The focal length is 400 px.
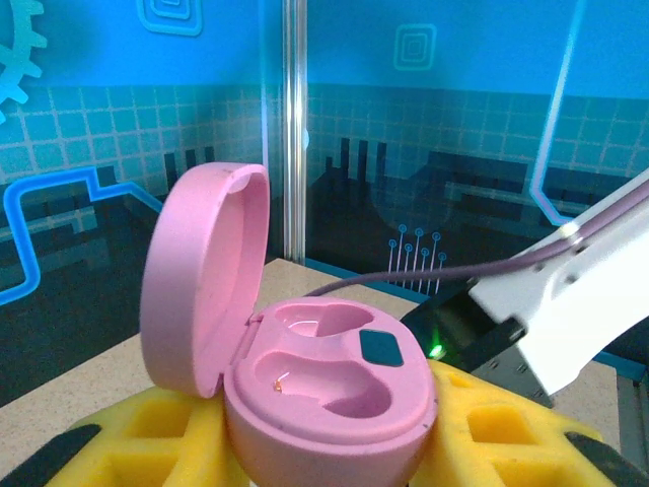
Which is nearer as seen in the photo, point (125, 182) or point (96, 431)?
point (96, 431)

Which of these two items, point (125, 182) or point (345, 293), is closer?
point (125, 182)

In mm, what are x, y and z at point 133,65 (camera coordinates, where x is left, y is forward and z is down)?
(280, 573, -260)

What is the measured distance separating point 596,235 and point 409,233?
617 millimetres

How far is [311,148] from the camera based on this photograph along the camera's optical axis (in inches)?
34.85

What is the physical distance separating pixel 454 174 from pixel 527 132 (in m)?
0.138

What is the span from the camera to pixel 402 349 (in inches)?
3.17

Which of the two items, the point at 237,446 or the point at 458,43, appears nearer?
the point at 237,446

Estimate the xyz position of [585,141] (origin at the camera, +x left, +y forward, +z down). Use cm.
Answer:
(-40.4, 60.4, -15.7)

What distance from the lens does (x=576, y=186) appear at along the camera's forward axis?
2.063 ft

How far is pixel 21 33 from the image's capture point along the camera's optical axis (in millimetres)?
459

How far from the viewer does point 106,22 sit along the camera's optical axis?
0.530 m

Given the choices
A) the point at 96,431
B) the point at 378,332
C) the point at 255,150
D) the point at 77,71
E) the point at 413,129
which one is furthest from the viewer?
the point at 255,150

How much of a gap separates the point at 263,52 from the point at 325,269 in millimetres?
489

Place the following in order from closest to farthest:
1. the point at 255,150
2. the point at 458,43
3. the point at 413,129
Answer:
the point at 458,43, the point at 413,129, the point at 255,150

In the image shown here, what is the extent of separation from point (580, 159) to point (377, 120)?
35.8 centimetres

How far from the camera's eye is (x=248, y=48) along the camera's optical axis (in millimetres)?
741

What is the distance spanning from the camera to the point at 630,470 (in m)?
0.052

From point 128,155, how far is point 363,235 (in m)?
0.497

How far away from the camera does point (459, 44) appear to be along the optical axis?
2.157 feet

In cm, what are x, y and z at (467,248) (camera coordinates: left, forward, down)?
(-27.7, 76.0, 1.0)

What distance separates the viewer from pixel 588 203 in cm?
62.6

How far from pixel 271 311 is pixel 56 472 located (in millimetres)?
51
